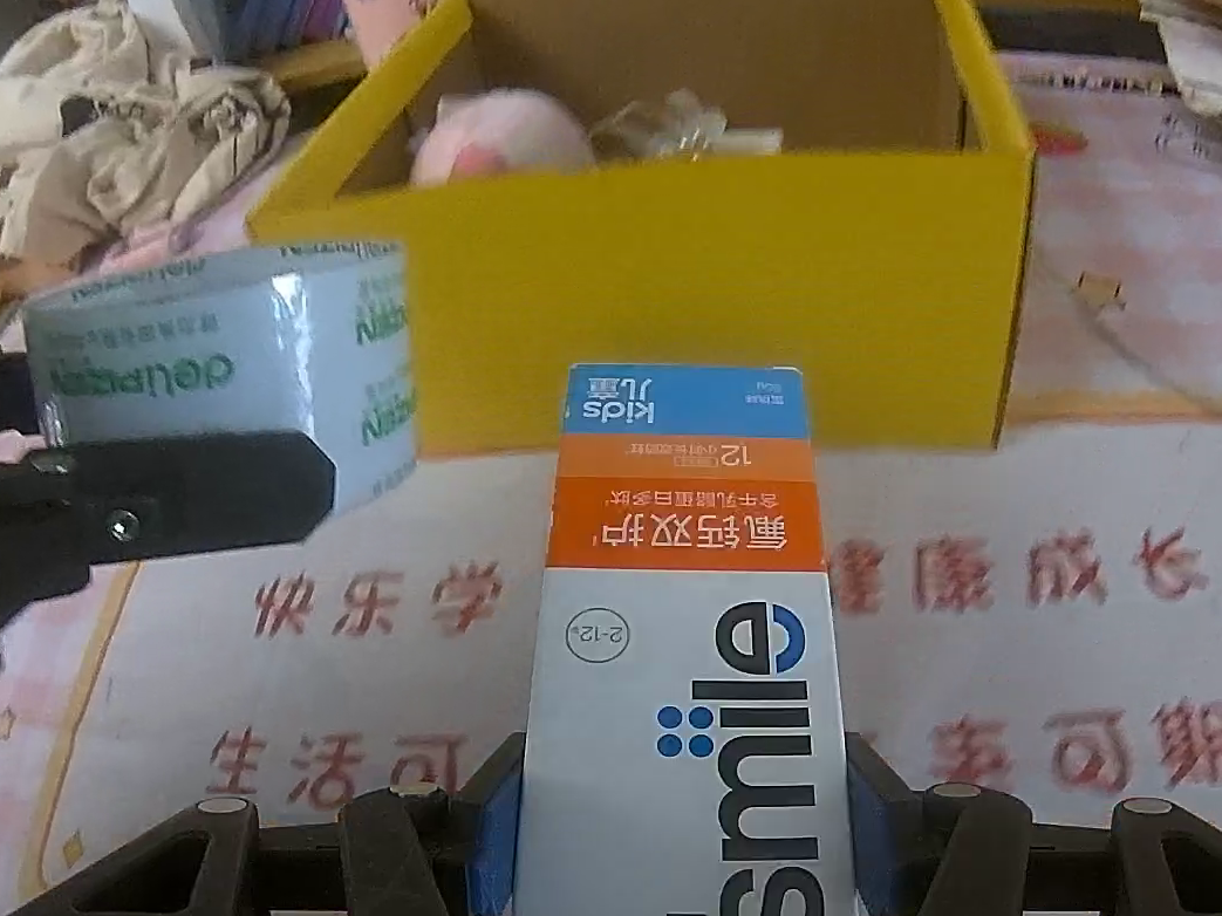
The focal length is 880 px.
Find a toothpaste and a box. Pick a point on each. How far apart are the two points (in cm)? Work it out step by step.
Toothpaste: pixel (687, 678), depth ≈ 12.2 cm
Box: pixel (709, 303), depth ≈ 26.1 cm
Difference in the image plane ≈ 9.2 cm
Depth difference = 26.1 − 12.2 = 13.9 cm
Total distance = √(difference in the image plane² + depth difference²) = √(9.2² + 13.9²) = 16.7 cm
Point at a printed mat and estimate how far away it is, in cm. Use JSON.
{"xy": [1060, 583], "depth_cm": 26.5}
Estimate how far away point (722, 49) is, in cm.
38.6
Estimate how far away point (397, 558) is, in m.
0.313
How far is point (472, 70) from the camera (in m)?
0.392
